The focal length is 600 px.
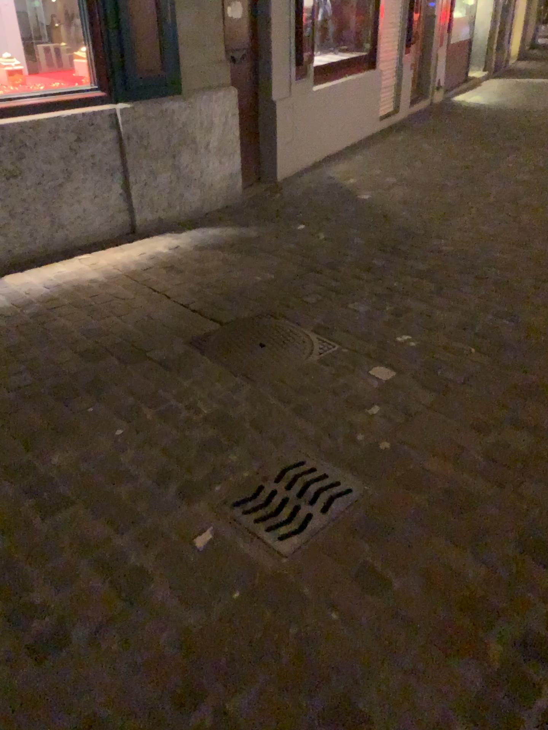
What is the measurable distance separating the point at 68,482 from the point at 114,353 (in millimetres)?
828

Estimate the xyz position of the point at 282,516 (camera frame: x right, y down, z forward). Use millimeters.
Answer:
(29, 476, 1786)

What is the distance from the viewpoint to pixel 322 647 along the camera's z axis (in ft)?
4.57

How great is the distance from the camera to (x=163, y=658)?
4.48 ft

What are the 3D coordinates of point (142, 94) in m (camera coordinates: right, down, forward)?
(-0.80, -1.63, 3.69)

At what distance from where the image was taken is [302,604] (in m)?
1.50

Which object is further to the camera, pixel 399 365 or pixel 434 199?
pixel 434 199

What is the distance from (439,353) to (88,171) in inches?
92.6

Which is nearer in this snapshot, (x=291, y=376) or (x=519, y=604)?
(x=519, y=604)

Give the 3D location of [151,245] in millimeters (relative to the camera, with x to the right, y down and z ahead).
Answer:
(-782, -720, 3840)

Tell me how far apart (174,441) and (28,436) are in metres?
0.52

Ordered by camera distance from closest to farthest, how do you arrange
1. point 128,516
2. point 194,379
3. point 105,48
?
point 128,516 < point 194,379 < point 105,48

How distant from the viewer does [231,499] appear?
72.8 inches

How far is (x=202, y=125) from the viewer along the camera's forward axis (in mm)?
4102

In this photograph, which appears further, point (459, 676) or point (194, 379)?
point (194, 379)

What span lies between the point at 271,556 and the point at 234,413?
70cm

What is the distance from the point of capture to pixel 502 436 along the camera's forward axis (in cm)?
210

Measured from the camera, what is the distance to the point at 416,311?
3023 millimetres

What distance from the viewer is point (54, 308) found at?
3035 mm

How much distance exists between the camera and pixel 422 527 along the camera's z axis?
1732mm

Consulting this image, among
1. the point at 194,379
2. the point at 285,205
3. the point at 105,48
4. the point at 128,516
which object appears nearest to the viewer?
the point at 128,516

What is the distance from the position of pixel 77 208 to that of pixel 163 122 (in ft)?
2.60

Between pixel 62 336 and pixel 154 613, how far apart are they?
1624 millimetres
